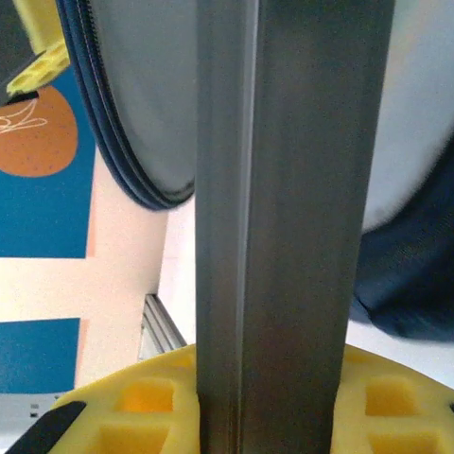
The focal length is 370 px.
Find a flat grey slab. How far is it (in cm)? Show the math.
Position in the image: (276, 189)
Edges: (195, 226), (360, 227)
Span in pixels = √((360 − 195)² + (227 − 226)²) = 165 px
True span ≈ 2.7 cm
Depth = focal length × true span / span in pixels = 370 × 2.7 / 165 = 6.1 cm
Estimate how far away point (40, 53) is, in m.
0.14
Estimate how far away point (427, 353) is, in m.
0.22
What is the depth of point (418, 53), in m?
0.23
